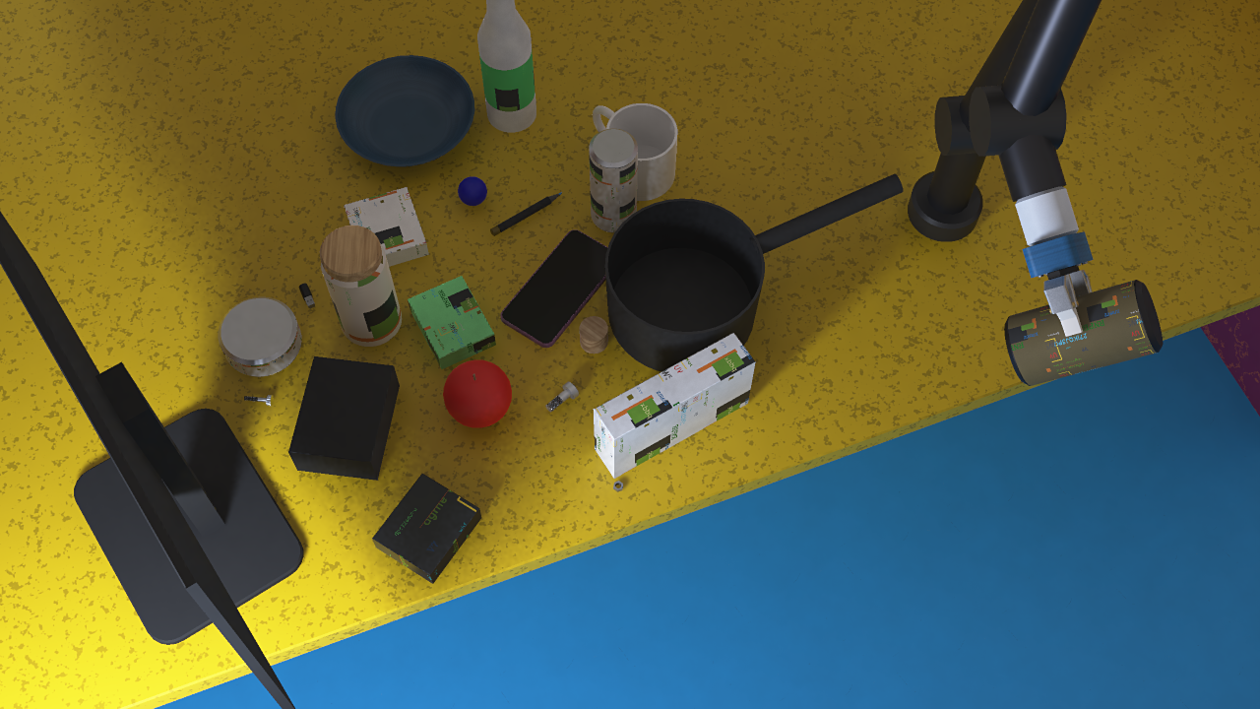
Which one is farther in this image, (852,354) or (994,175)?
(994,175)

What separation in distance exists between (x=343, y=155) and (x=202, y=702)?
2.756 feet

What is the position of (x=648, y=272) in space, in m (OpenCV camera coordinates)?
(0.021, -0.093, 1.616)

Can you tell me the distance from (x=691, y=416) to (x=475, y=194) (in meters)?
0.38

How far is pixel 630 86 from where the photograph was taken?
5.734ft

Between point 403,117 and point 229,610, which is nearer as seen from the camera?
point 229,610

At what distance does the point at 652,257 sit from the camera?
1625 millimetres

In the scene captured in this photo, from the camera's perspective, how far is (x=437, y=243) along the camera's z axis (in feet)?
5.37

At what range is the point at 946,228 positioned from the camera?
1615 millimetres

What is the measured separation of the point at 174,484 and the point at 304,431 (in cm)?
16.3

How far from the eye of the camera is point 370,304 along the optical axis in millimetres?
1492

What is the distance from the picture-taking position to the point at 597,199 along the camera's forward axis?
5.231ft

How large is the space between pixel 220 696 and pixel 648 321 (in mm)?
908

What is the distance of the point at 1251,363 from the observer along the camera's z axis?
2.22 metres

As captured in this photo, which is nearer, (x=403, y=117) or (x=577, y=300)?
(x=577, y=300)

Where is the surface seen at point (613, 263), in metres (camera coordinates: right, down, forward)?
(-0.018, -0.100, 1.563)

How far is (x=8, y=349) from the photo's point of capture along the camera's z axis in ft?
5.14
